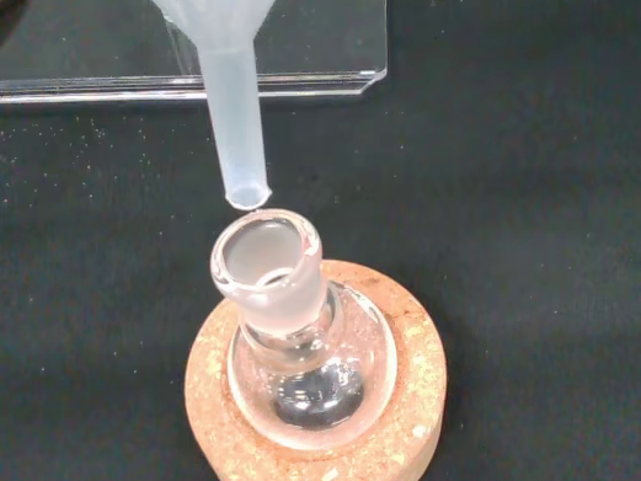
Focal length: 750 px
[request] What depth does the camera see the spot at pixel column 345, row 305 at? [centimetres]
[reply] 20.8 centimetres
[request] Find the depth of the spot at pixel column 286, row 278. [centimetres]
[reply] 17.0 centimetres
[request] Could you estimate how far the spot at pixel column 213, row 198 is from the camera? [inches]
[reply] 12.0 inches
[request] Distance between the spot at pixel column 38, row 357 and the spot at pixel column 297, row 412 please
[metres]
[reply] 0.109 metres
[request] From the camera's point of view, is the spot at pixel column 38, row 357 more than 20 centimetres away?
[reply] Yes
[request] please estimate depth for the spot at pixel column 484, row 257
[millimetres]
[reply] 277 millimetres
